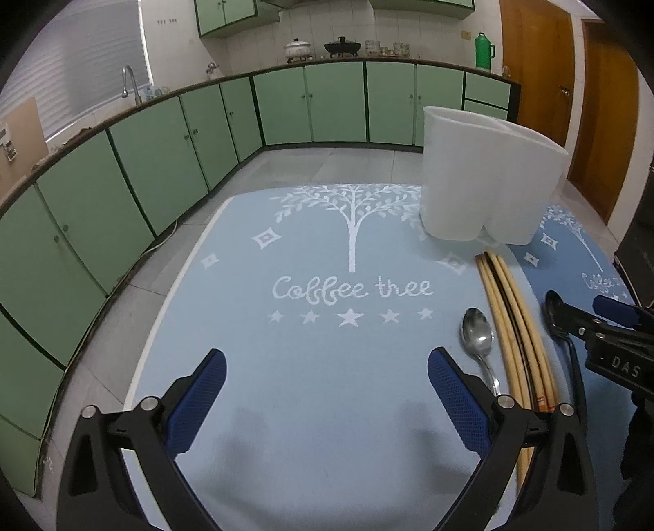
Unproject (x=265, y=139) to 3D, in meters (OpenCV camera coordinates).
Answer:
(-0.551, -1.251, 1.968)

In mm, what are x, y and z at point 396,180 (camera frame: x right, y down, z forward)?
(425, -594, 1407)

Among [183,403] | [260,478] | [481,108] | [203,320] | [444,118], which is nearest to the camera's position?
[183,403]

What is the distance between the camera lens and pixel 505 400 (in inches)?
2.43

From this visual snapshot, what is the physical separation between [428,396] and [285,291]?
0.445ft

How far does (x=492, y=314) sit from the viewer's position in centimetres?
16.9

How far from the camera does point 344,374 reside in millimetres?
153

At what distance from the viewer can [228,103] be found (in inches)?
55.17

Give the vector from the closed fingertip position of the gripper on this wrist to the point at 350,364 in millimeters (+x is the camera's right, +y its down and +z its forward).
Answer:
(16, 22, 28)

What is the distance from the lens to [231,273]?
0.225 m

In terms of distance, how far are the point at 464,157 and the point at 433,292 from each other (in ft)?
0.376

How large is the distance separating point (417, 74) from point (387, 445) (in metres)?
2.005

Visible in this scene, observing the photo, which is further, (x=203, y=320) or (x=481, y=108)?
(x=481, y=108)

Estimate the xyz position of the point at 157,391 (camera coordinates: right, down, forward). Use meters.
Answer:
(-0.132, 0.088, 0.147)

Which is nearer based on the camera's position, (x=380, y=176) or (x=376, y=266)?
(x=376, y=266)

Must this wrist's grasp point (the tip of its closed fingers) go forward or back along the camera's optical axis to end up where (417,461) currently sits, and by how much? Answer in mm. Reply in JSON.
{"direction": "back", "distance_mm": 22}

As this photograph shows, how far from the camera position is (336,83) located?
146.9 centimetres

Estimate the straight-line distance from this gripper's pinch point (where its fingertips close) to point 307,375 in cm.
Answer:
4.0

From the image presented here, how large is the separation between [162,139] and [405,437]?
1517 mm

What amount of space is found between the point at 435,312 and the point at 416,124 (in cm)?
192.1

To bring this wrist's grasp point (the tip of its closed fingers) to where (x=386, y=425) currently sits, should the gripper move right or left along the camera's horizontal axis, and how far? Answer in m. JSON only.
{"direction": "right", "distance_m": 0.036}

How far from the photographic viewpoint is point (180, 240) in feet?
3.882

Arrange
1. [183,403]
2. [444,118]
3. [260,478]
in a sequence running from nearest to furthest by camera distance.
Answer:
[183,403] → [260,478] → [444,118]

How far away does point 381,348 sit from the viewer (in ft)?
0.536

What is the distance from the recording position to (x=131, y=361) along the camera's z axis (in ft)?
2.324

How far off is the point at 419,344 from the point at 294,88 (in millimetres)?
2109

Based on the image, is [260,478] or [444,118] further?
[444,118]
